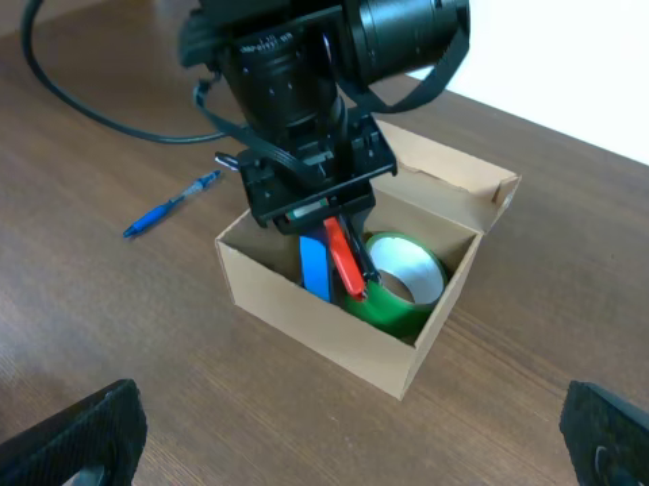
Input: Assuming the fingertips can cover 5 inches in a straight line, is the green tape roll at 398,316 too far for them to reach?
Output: Yes
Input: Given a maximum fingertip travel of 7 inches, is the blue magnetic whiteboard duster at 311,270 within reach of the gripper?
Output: No
